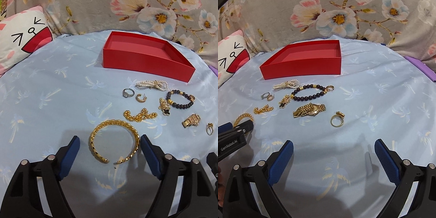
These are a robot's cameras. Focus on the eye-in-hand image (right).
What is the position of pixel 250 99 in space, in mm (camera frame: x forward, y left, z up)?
(219, 204, 26)

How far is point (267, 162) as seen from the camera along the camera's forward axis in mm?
69

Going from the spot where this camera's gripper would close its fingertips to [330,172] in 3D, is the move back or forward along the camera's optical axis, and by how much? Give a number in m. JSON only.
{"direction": "back", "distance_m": 0.019}

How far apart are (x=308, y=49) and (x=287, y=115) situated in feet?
1.241

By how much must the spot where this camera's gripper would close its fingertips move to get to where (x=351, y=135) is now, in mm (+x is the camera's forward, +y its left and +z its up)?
(14, -25, 3)

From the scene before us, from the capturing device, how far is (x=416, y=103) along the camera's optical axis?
180 millimetres

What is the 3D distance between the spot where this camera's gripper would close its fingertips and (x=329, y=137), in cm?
1.6

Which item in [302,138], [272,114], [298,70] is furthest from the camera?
[298,70]

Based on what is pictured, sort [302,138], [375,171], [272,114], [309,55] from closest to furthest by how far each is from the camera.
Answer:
1. [375,171]
2. [302,138]
3. [272,114]
4. [309,55]

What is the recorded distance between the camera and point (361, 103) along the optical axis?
0.614 ft

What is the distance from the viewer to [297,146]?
0.134 metres

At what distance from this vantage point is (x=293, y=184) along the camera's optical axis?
97 millimetres

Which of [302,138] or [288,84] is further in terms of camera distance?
[288,84]

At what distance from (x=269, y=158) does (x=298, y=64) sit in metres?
0.234

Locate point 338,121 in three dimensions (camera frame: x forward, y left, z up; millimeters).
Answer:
(162, -17, -20)

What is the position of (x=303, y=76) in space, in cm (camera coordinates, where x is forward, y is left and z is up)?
(26.7, 6.4, 8.7)

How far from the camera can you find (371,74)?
26.5 cm

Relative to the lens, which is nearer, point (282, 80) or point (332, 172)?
point (332, 172)

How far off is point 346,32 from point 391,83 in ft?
1.429

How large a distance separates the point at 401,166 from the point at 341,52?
1.434 feet

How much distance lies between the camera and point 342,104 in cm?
18.7

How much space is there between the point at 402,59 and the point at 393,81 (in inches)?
12.54

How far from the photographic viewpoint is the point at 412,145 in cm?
11.7

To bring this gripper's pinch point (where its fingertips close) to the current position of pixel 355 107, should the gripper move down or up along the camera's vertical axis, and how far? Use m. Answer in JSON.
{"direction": "up", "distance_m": 0.045}

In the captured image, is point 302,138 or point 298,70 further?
point 298,70

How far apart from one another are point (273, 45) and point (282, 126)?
63.5 centimetres

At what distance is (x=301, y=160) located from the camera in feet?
0.396
